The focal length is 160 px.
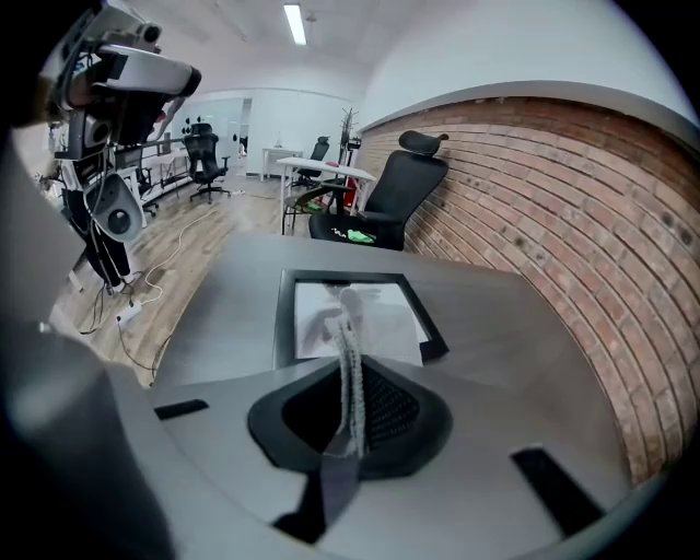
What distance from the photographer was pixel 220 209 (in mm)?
1892

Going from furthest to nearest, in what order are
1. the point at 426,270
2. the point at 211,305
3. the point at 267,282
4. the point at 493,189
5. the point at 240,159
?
the point at 240,159, the point at 493,189, the point at 426,270, the point at 267,282, the point at 211,305

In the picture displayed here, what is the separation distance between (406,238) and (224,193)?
325.9cm

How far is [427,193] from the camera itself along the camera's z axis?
804 mm

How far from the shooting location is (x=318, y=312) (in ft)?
0.48

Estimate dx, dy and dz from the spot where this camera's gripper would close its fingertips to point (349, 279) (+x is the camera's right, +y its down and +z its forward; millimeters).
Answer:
(2, -48, 80)

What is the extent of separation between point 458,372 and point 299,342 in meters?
0.15

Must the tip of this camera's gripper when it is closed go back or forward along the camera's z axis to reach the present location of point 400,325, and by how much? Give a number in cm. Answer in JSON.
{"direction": "forward", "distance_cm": 3.8}

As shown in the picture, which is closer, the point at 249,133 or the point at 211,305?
the point at 211,305

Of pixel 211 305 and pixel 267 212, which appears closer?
pixel 211 305

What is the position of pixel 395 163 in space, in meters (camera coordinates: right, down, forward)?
(0.289, -0.784, 1.019)

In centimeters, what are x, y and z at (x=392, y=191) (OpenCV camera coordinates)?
(25.4, -55.6, 102.9)

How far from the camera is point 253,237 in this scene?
8.76 inches

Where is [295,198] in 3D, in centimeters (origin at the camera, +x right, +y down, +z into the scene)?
(-55.7, -72.8, 144.7)

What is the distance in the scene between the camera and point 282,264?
19.5cm

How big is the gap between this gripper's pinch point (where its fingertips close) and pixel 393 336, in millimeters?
51

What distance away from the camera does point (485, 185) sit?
590mm

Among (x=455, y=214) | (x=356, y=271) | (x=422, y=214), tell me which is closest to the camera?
(x=356, y=271)

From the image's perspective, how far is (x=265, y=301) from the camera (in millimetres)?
149

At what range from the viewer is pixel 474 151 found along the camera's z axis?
2.030ft

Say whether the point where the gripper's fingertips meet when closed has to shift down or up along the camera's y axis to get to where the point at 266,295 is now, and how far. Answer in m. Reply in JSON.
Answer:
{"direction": "up", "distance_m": 0.032}

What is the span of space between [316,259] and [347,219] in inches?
40.68

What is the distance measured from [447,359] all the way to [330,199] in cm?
151.5

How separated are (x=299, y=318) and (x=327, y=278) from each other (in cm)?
5.7

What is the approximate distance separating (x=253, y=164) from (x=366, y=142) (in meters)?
3.06

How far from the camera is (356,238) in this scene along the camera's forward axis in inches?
37.60

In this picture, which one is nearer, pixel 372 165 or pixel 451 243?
pixel 451 243
